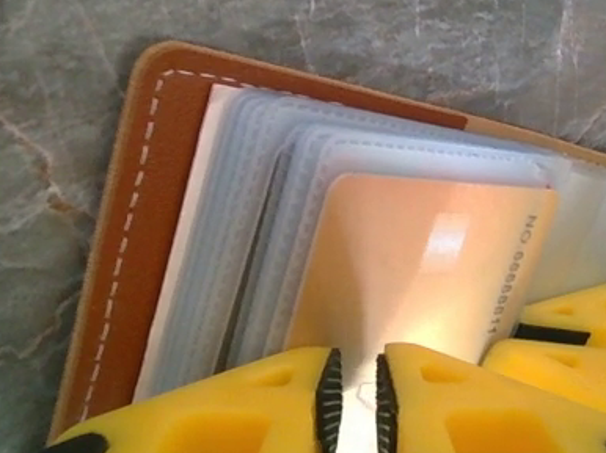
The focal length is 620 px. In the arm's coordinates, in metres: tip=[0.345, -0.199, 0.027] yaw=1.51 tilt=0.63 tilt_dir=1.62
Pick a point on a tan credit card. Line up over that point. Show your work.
Tan credit card: pixel (418, 259)
Where the gripper would land: (347, 364)
Error right in the picture ≈ 0.014 m
Error up in the picture ≈ 0.014 m
Picture right, in the arm's axes = (cos(yaw), sin(yaw)) = (cos(1.51), sin(1.51)) = (0.061, 0.998)
Picture up, in the arm's axes = (-sin(yaw), cos(yaw)) = (-0.998, 0.061)
Move = error right · picture right + error up · picture up = 0.014 · (0.061, 0.998) + 0.014 · (-0.998, 0.061) = (-0.013, 0.015) m
New position = tip + move = (0.345, -0.199) + (-0.013, 0.015) = (0.332, -0.184) m
Distance to move = √((-0.013)² + 0.015²) = 0.01985 m
Lined up before the move (within 0.02 m)? 0.01985 < 0.02, so yes
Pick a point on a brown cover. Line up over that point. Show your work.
Brown cover: pixel (173, 77)
Where the gripper would land: (347, 364)
Error right in the picture ≈ -0.017 m
Error up in the picture ≈ 0.046 m
Picture right, in the arm's axes = (cos(yaw), sin(yaw)) = (cos(1.51), sin(1.51)) = (0.061, 0.998)
Picture up, in the arm's axes = (-sin(yaw), cos(yaw)) = (-0.998, 0.061)
Move = error right · picture right + error up · picture up = -0.017 · (0.061, 0.998) + 0.046 · (-0.998, 0.061) = (-0.047, -0.014) m
New position = tip + move = (0.345, -0.199) + (-0.047, -0.014) = (0.298, -0.213) m
Distance to move = √((-0.047)² + (-0.014)²) = 0.049 m
Lined up before the move (within 0.02 m)? 0.049 ≥ 0.02, so no
